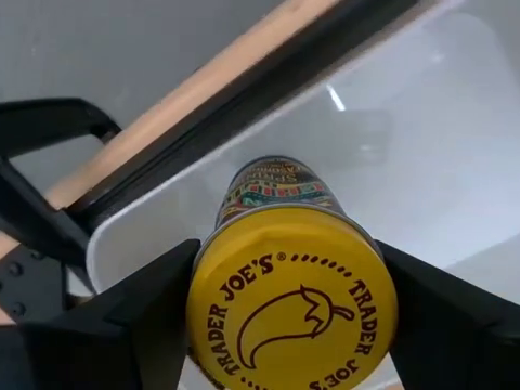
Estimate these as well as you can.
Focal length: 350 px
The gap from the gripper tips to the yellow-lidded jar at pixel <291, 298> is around 1.3 inches.
